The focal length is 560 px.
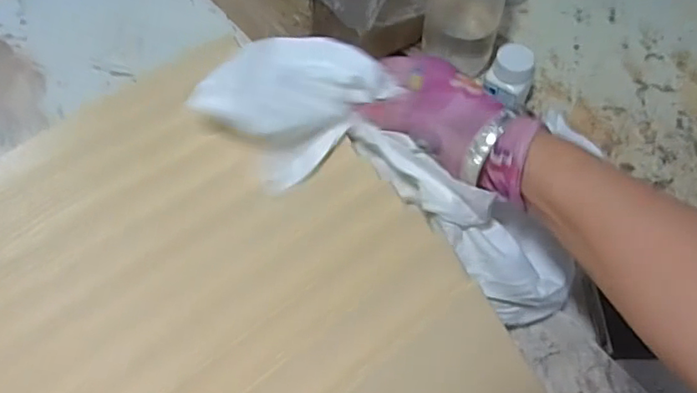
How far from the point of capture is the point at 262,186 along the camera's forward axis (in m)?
0.370

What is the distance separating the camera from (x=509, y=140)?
0.331 meters

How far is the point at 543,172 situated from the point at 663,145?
1.063 feet

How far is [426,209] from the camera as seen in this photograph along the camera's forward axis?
1.232ft

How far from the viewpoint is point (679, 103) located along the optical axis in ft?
1.947

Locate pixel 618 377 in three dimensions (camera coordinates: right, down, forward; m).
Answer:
(0.206, 0.138, 0.431)

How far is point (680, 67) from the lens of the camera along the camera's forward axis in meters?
0.623

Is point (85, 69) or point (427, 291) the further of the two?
point (85, 69)

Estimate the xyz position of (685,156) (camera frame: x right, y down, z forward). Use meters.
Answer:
(0.333, -0.039, 0.557)

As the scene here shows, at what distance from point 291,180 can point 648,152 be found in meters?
0.386

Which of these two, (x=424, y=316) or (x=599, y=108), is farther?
(x=599, y=108)

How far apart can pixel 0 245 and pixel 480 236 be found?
0.309 meters

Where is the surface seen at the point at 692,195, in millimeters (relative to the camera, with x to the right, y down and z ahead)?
(325, -1, 534)

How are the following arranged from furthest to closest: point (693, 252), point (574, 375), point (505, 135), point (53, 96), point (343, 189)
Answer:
point (53, 96) → point (574, 375) → point (343, 189) → point (505, 135) → point (693, 252)

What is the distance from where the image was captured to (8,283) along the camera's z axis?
0.344 metres

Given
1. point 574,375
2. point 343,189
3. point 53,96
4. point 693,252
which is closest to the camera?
point 693,252

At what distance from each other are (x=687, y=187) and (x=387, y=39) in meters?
0.332

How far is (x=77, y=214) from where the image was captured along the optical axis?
0.368 metres

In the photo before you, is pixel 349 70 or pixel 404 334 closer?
pixel 404 334

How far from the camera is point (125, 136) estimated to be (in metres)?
0.401

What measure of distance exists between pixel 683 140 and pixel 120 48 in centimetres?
59.4

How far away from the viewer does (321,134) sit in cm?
37.9

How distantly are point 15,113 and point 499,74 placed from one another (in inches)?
19.16
